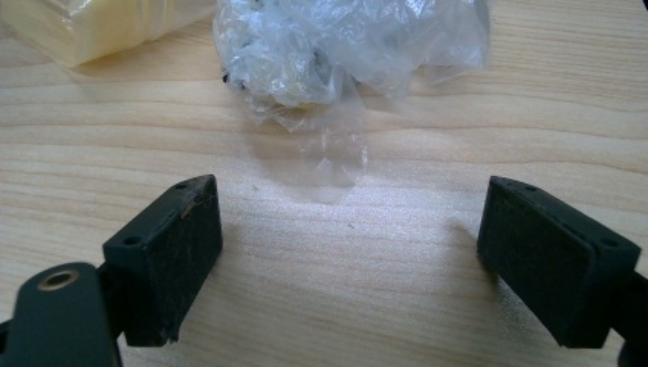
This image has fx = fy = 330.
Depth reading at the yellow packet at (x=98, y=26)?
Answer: 11 centimeters
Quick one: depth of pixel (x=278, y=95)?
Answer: 10 centimeters
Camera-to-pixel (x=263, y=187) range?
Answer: 11 centimeters
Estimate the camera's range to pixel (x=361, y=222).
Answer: 11 centimeters
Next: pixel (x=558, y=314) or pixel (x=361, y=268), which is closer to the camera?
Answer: pixel (x=558, y=314)
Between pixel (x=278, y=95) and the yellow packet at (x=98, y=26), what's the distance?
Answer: 7 centimeters
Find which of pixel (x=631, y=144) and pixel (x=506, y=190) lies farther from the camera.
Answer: pixel (x=631, y=144)
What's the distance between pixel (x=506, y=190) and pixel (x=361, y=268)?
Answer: 4 centimeters
